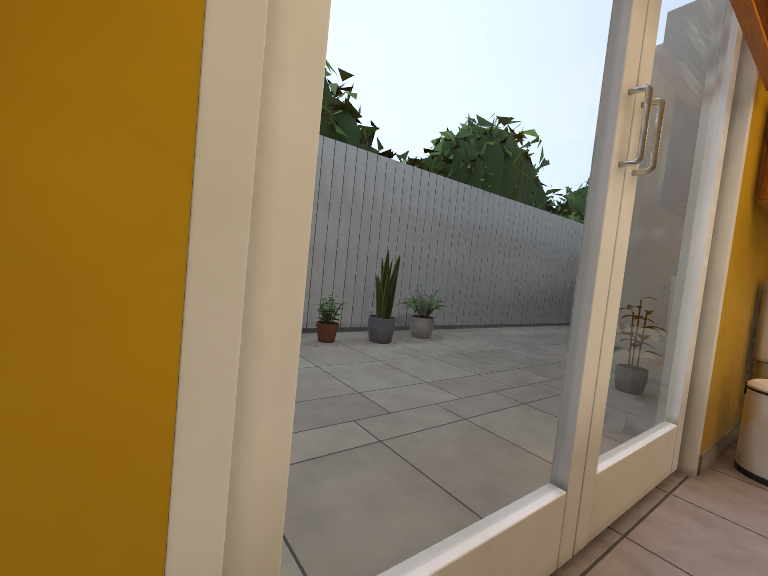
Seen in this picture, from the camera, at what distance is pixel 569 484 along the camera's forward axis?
32.62 inches

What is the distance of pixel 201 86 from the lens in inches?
10.44

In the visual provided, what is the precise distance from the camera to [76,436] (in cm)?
24.3

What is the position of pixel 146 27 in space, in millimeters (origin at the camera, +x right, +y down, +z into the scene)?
(-161, -177, 242)

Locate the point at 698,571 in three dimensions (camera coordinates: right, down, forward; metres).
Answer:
(0.785, 0.708, 0.890)

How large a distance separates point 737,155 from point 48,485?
194.9cm

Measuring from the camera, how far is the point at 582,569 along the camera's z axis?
2.817ft

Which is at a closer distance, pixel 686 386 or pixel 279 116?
pixel 279 116

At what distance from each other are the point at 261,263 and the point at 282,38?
21.8 centimetres

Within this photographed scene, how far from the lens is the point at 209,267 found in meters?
0.281

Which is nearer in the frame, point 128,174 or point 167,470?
point 128,174

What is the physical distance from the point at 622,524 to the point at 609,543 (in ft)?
0.407

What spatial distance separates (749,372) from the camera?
73.65 inches

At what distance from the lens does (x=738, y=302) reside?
1514 mm

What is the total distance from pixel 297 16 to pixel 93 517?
17.99 inches

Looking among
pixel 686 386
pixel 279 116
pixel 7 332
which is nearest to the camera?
pixel 7 332

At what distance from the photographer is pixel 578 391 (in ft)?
2.687

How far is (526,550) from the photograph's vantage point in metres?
0.741

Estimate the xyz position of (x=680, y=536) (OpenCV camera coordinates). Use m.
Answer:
(0.844, 0.707, 1.014)

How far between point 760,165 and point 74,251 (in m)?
2.228

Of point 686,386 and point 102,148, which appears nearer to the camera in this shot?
point 102,148

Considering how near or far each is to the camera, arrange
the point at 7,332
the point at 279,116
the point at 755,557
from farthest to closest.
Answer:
1. the point at 755,557
2. the point at 279,116
3. the point at 7,332

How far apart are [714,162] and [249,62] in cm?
167.1
